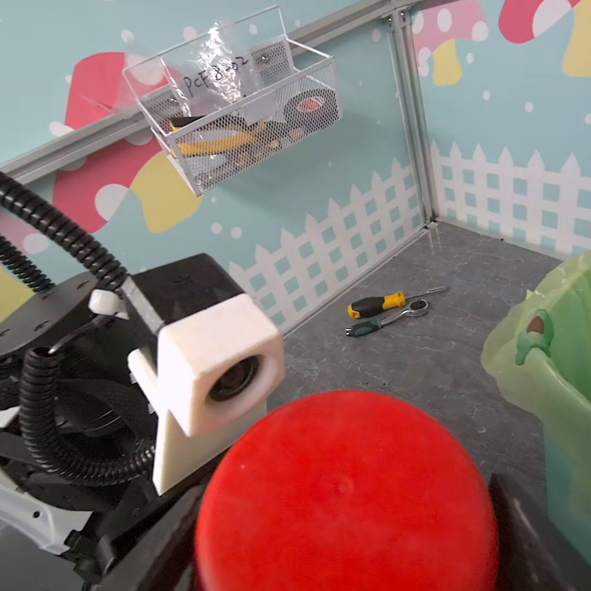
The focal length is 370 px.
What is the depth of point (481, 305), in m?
0.63
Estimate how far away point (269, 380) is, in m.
0.12
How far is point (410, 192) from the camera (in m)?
0.89
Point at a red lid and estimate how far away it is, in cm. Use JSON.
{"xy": [348, 545], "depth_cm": 7.4}
